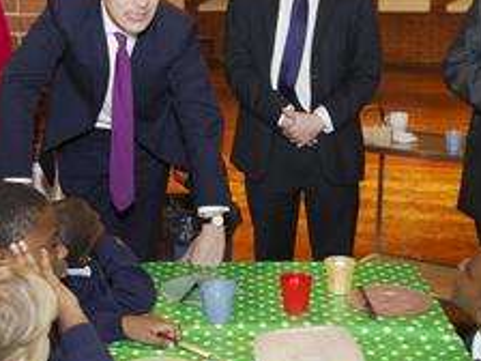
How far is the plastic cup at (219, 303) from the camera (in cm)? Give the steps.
Edge pixels: (218, 276), (218, 324)
True size ≈ 11.8 cm
Size in the image = 324 − 276 = 48 px
Focal length ≈ 860 px
Distance = focal length × true size ÷ size in the image = 860 × 11.8 ÷ 48 = 211.4 cm
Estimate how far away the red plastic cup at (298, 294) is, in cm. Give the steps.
Edge pixels: (296, 271), (296, 317)
True size ≈ 11.4 cm
Size in the image = 317 − 271 = 46 px
Distance = focal length × true size ÷ size in the image = 860 × 11.4 ÷ 46 = 213.1 cm
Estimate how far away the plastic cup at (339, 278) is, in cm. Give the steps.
Edge pixels: (339, 255), (339, 295)
True size ≈ 10.8 cm
Size in the image = 295 − 255 = 40 px
Distance = focal length × true size ÷ size in the image = 860 × 10.8 ÷ 40 = 232.2 cm
